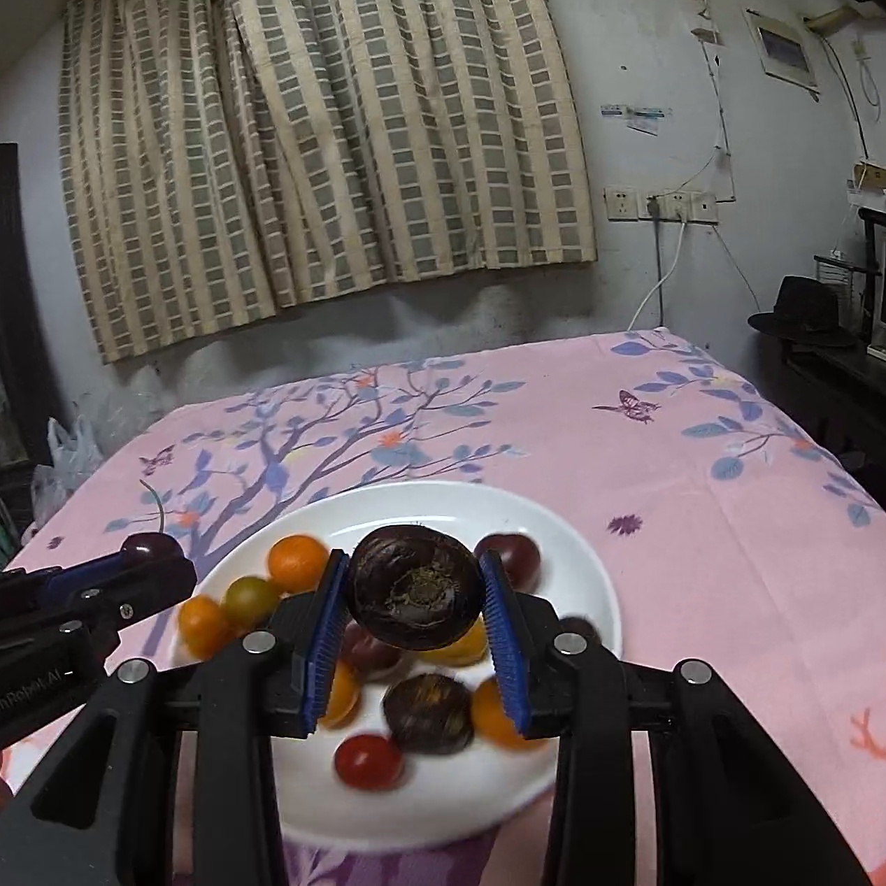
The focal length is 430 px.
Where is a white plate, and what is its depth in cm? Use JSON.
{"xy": [449, 798], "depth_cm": 14.3}
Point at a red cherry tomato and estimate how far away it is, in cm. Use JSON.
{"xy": [368, 761], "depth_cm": 14.6}
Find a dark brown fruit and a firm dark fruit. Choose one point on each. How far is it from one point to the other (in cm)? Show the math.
Dark brown fruit: pixel (519, 556), depth ≈ 23.1 cm
Firm dark fruit: pixel (415, 584), depth ≈ 9.7 cm
Offset across the image ≈ 6.4 cm
Depth offset = 23.1 - 9.7 = 13.4 cm
Straight-line distance = sqrt(offset across the image^2 + depth offset^2) = sqrt(6.4^2 + 13.4^2) = 14.8 cm
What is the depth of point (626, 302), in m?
0.974
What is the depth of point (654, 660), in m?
0.183
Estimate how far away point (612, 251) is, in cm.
92.0
